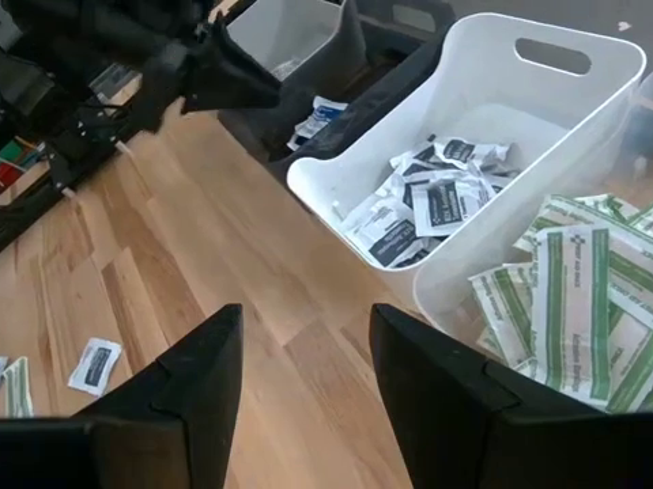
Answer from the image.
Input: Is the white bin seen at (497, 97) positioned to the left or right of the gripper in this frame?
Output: Right
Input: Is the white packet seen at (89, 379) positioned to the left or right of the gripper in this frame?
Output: Left
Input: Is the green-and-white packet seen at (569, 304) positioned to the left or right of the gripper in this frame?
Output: Right
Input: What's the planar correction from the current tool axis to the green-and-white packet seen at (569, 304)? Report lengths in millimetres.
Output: 141 mm right and 51 mm down
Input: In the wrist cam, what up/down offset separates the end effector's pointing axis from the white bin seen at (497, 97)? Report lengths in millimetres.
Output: 43 mm up
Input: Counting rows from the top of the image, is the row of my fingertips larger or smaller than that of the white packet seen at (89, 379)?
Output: Smaller
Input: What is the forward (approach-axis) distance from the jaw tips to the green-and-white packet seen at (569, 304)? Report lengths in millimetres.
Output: 101 mm
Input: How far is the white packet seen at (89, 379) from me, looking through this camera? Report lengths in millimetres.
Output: 432 mm
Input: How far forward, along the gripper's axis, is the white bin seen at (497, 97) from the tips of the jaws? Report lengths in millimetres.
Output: 283 mm
